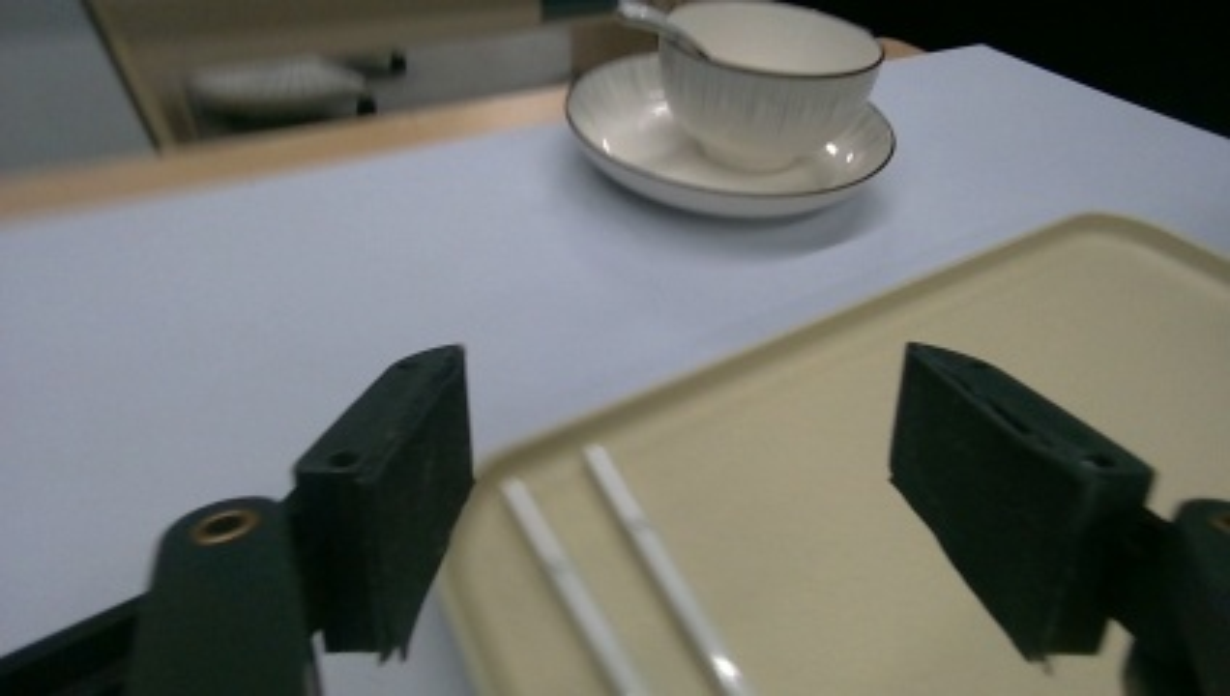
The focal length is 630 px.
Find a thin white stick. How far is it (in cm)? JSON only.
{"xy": [706, 642], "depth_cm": 16.4}
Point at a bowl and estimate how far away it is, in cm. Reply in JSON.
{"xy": [767, 100], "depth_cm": 28.7}
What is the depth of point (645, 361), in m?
0.244
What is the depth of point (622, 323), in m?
0.260
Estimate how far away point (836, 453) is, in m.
0.213
